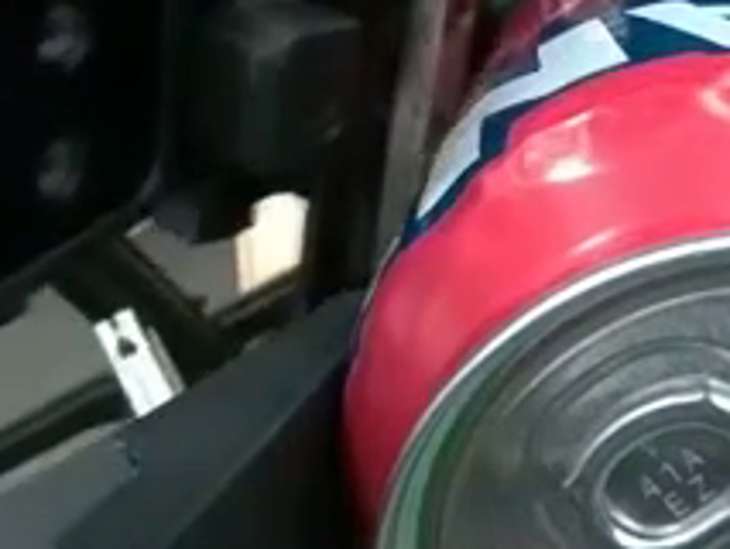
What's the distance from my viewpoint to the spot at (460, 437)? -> 77 millimeters.
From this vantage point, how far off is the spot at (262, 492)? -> It's 80 millimeters away.
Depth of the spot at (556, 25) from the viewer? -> Around 114 millimeters.
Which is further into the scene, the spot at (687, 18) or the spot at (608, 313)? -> The spot at (687, 18).
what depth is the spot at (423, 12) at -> Maybe 164 millimeters.
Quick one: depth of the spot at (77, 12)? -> About 144 millimeters.
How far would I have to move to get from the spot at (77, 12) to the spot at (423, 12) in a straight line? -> 47 millimeters or so.
